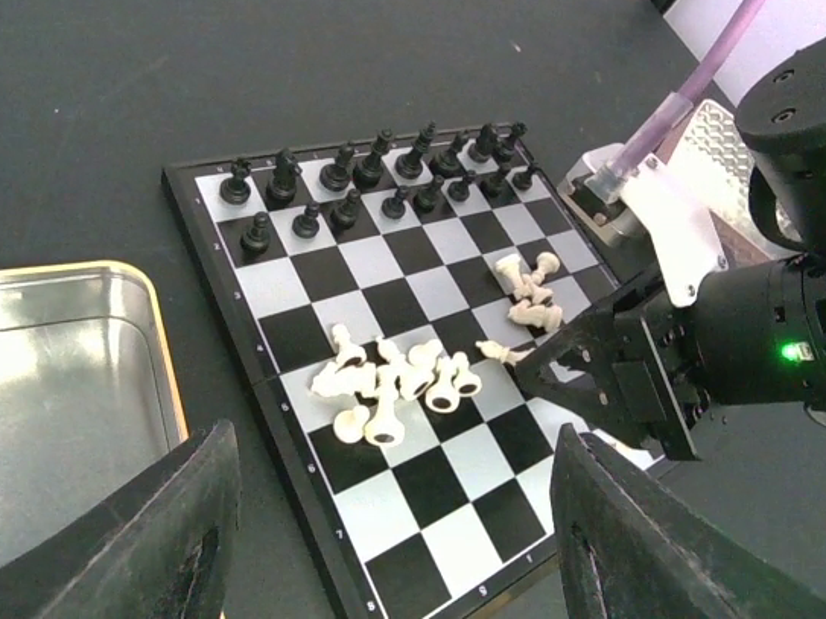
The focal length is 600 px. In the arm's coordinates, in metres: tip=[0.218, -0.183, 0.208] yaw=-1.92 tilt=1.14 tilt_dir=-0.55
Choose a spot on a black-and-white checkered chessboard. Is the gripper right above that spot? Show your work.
Black-and-white checkered chessboard: at (428, 526)
Going straight down, the gripper lands at: (211, 611)
Offset right in the image ≈ 0.091 m
Offset up in the image ≈ 0.039 m
Image right, in the arm's axes = (cos(yaw), sin(yaw)) = (cos(-1.92), sin(-1.92)) = (-0.342, -0.940)
Image up, in the arm's axes = (-sin(yaw), cos(yaw)) = (0.940, -0.342)
Move = offset right * image right + offset up * image up = 0.091 * (-0.342, -0.940) + 0.039 * (0.940, -0.342) = (0.006, -0.099) m
Goal = tip + move = (0.218, -0.183) + (0.006, -0.099) = (0.224, -0.282) m
Distance to move = sqrt(0.006^2 + (-0.099)^2) = 0.099 m
Lined up (within 0.02 m)? 0.099 >= 0.02, so no
